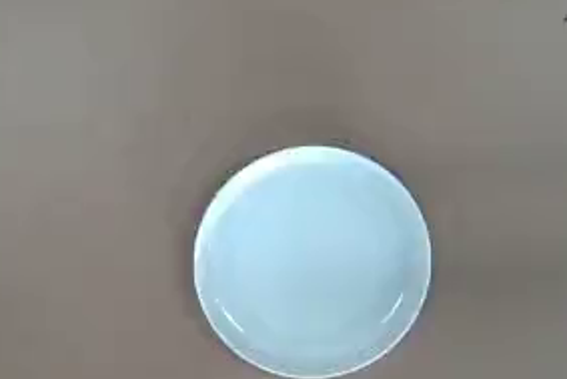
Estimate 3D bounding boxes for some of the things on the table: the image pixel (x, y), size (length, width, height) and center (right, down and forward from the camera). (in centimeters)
1. white plate: [311, 261]; [18.0, 18.0, 1.8]; [2.2, 5.7, 61.8] cm

